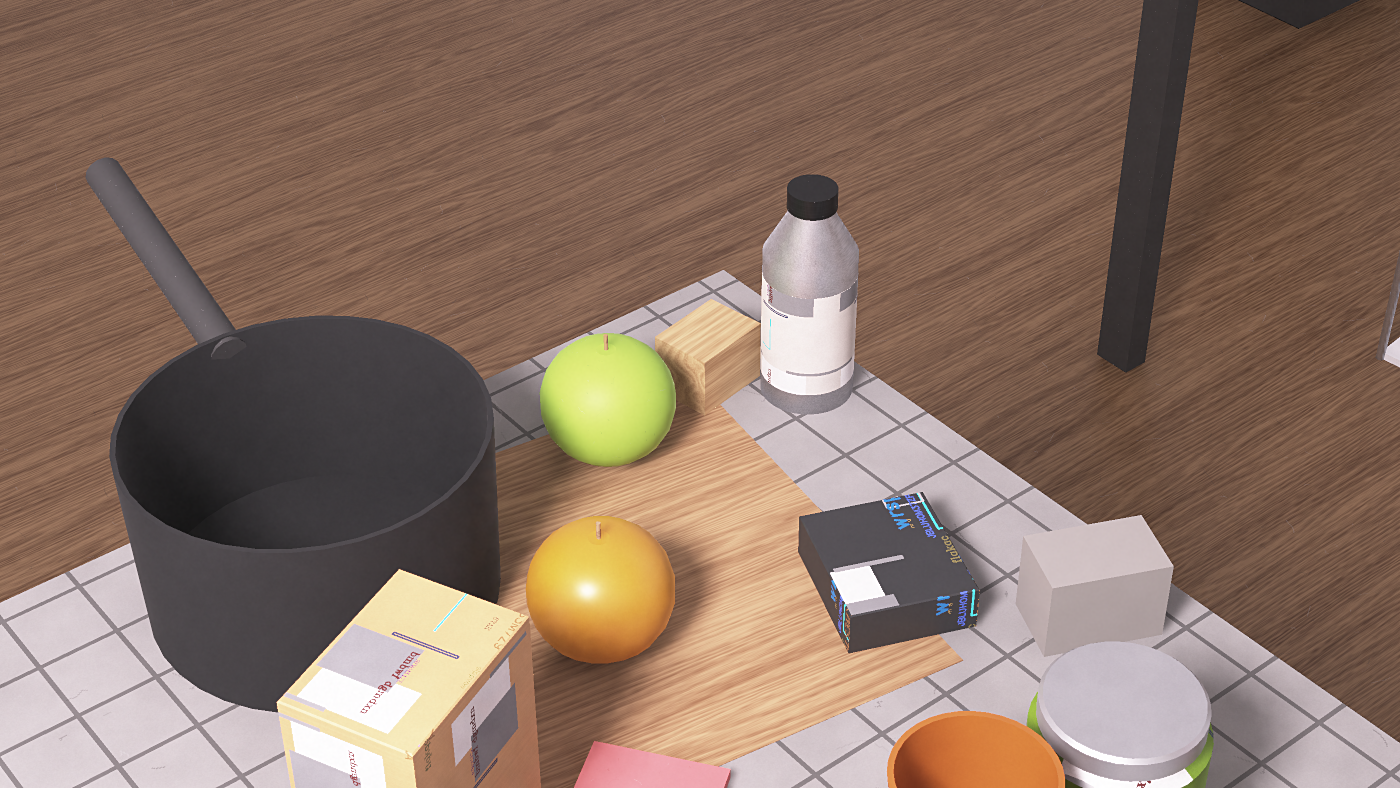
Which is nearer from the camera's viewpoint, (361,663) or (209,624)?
(361,663)

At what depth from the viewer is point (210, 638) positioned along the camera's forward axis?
114.6 centimetres

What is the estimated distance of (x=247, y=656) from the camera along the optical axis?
114.4cm

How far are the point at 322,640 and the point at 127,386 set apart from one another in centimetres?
159.9

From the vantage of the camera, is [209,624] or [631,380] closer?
[209,624]

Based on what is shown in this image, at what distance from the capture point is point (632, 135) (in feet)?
10.175

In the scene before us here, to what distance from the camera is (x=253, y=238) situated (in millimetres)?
2901

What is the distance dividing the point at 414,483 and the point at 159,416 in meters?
0.160

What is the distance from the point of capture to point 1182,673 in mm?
1051

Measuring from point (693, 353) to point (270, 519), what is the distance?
10.61 inches

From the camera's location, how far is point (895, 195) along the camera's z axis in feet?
9.768

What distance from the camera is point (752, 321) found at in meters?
1.374

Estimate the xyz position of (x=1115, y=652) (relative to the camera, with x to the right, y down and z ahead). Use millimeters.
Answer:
(198, 123, 1062)

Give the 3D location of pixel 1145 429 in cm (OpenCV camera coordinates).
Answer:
(51.5, 4.1, 258.0)

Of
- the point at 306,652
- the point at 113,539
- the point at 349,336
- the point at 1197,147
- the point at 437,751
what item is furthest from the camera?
the point at 1197,147

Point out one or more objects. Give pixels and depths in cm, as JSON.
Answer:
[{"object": "pot", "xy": [291, 475], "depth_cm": 130.9}, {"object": "bottle", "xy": [809, 302], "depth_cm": 131.5}]

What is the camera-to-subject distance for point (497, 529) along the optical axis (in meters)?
1.219

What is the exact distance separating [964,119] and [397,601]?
2234 mm
